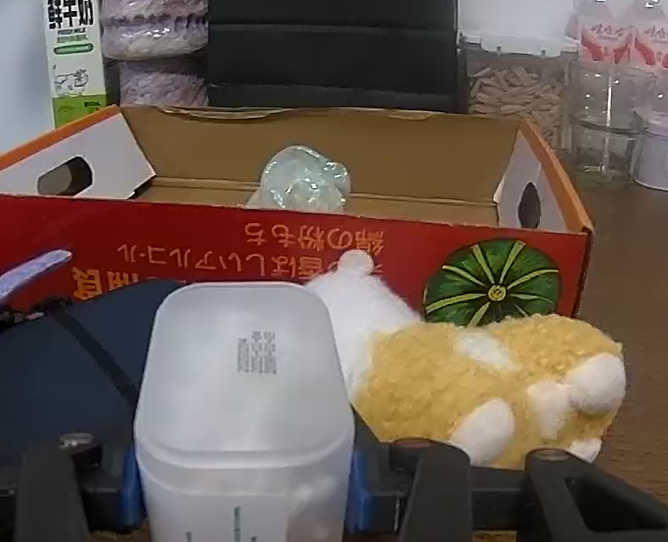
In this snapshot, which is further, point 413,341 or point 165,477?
point 413,341

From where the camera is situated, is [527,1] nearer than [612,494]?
No

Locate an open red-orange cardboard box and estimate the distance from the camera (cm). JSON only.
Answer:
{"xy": [160, 237], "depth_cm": 27.3}

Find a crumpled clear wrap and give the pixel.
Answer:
(300, 178)

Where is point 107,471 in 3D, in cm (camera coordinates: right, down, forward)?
(-3.6, 3.3, 9.5)

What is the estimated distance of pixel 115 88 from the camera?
2.349 feet

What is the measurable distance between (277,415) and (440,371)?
9.0 cm

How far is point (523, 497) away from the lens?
0.302 feet

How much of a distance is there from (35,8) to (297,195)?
0.661 metres

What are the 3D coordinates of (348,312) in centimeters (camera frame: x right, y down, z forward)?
(0.5, 1.5, 22.2)

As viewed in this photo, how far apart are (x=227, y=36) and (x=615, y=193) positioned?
414 mm

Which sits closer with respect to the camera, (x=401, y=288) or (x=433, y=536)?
(x=433, y=536)

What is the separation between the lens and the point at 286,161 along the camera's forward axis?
37.1 cm

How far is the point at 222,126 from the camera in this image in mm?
487

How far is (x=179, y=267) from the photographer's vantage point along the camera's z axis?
0.279 meters

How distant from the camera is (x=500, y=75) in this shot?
0.574 m

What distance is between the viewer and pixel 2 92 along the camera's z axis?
83.6 cm

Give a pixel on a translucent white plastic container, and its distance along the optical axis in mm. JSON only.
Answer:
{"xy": [245, 399], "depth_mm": 106}

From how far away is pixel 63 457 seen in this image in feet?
0.285

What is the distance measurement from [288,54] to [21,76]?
467mm
